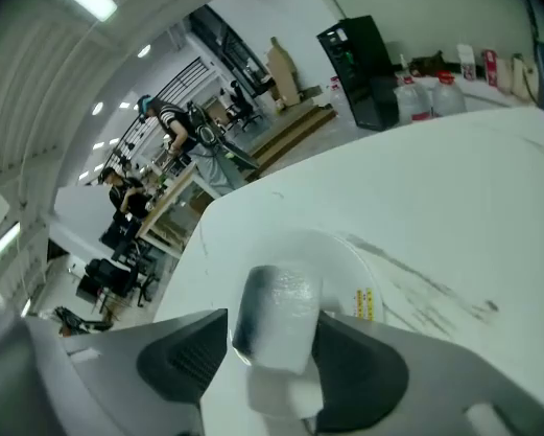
### What distance separates the point at (370,243) from the camera? Answer in m. Answer in JSON.
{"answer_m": 0.127}

### is the point at (402,257) nearer to camera compared to the point at (302,212)
Answer in JSON.
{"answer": true}

### Need depth of the white plate seen at (360,273) from the camera. Answer in m. Answer in JSON.
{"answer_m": 0.113}

